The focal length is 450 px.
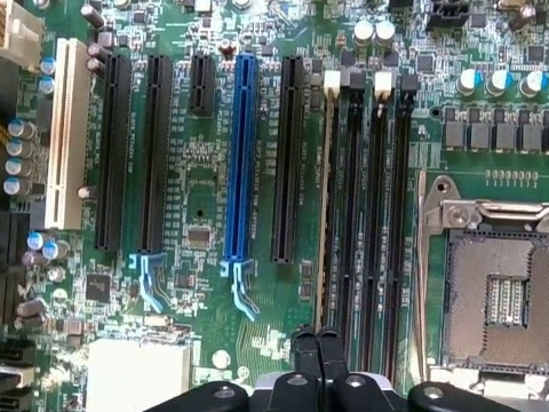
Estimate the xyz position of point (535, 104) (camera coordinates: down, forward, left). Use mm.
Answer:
(-43, 190, -111)

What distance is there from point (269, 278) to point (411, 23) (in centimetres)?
12.9

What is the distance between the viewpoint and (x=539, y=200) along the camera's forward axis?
7.38 inches

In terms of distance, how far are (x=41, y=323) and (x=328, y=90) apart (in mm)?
171

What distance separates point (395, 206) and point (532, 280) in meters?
0.064

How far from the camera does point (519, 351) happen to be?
183mm

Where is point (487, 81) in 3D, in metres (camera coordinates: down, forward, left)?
(-0.053, 0.190, -0.091)

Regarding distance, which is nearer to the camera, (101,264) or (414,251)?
(414,251)

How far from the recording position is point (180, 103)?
0.691ft

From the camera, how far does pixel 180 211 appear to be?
8.19 inches

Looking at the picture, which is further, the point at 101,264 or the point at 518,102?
the point at 101,264

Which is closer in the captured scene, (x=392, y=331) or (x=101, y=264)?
(x=392, y=331)

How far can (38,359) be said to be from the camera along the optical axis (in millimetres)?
213

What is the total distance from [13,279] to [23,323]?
21 mm

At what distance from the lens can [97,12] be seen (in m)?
0.213

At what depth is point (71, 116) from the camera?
20.3 centimetres

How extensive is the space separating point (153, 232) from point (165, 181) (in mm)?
25

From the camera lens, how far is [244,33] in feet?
0.684

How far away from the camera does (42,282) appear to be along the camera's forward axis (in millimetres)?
215

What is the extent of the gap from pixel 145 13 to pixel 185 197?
0.294ft

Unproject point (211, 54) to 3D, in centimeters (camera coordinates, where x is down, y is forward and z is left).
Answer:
(-7.0, 21.0, 2.9)
